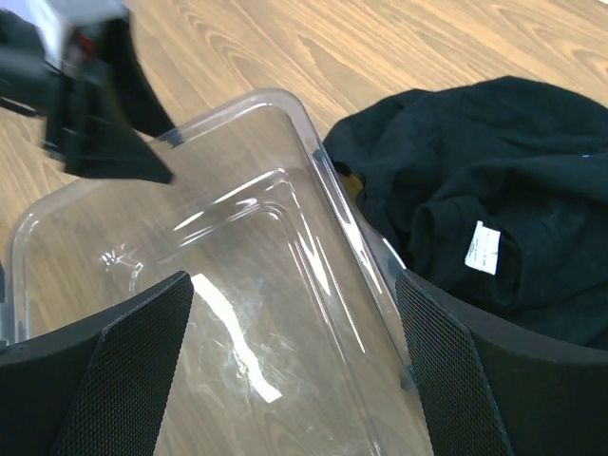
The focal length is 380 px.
Prompt: Length of the white label at pixel (482, 247) (longest side)?
Response: 2.6 centimeters.

Prompt: Please tell me the depth of the t-shirts at pixel (503, 181) as seen from the camera.
Response: 25.4 centimeters.

